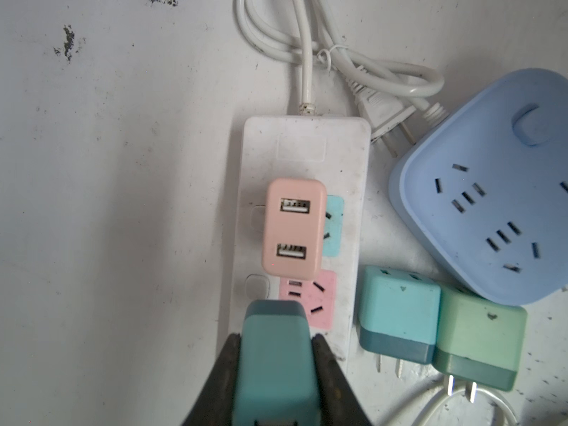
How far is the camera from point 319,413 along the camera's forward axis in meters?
0.068

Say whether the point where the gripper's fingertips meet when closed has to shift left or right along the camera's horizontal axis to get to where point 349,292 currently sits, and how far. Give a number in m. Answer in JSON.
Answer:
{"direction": "right", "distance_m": 0.043}

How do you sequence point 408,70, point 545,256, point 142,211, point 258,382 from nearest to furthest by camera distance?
point 258,382 < point 545,256 < point 408,70 < point 142,211

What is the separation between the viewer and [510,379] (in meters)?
0.137

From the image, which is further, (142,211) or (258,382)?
(142,211)

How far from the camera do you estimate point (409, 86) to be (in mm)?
134

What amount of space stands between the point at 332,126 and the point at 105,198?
199 millimetres

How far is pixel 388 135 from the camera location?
0.163 meters

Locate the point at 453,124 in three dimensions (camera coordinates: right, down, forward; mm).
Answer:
(91, -45, 132)

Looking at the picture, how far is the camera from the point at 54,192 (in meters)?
0.214

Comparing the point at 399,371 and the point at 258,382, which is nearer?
the point at 258,382

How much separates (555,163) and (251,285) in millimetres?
174

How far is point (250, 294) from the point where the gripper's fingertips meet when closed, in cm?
6.2

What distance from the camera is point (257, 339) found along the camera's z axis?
0.274 feet

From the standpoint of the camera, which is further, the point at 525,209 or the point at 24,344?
the point at 24,344

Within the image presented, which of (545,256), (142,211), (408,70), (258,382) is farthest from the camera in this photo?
(142,211)

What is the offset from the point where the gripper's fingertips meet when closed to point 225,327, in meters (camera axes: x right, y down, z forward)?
(-0.042, 0.037, 0.097)

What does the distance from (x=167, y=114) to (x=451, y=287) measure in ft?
0.766

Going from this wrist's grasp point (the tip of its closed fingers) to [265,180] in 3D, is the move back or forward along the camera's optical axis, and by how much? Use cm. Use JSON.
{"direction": "forward", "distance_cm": 5.4}

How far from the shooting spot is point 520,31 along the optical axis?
14.9cm

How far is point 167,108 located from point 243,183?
10.1cm

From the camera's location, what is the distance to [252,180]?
0.151 meters

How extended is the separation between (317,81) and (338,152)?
6.3cm

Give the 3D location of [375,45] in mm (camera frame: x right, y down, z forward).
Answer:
(62, -106, 163)

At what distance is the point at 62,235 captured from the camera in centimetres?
21.5

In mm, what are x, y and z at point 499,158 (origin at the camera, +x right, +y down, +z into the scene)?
(112, -27, 129)
